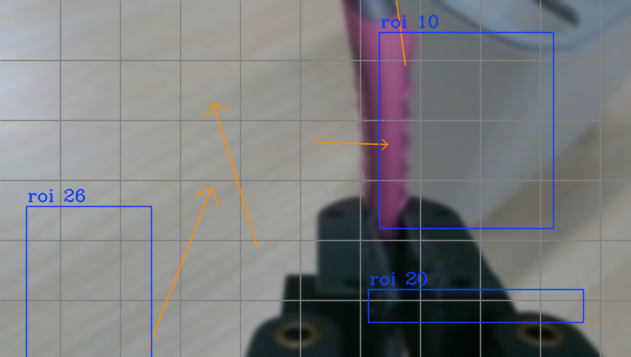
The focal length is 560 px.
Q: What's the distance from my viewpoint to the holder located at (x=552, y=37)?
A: About 176 millimeters from the camera.
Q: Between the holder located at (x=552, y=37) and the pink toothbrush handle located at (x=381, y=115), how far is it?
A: It's about 111 millimeters.
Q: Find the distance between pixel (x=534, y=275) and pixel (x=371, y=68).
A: 196 millimeters
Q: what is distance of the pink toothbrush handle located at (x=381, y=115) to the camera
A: Close to 92 millimeters.
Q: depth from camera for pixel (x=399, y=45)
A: About 91 millimeters from the camera.
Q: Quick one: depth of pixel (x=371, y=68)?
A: The depth is 92 millimeters.
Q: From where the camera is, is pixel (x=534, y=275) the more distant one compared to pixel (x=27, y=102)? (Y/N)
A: N.
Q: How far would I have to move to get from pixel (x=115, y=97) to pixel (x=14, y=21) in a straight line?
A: It comes to 92 millimeters.
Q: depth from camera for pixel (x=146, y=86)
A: 314 millimeters from the camera.
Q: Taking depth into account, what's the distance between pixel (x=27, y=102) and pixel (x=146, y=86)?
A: Best guess: 60 millimeters.
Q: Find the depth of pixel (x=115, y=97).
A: 307 millimeters.
